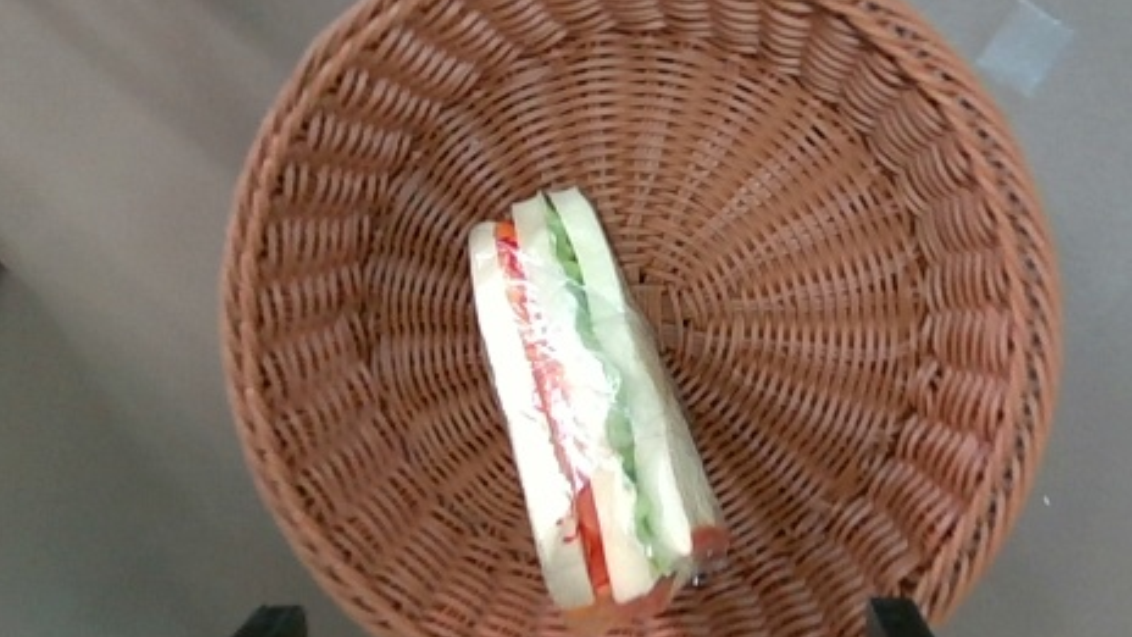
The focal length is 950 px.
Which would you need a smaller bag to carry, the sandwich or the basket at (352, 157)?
the sandwich

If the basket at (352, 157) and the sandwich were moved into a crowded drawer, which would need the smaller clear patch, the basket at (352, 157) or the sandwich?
the sandwich

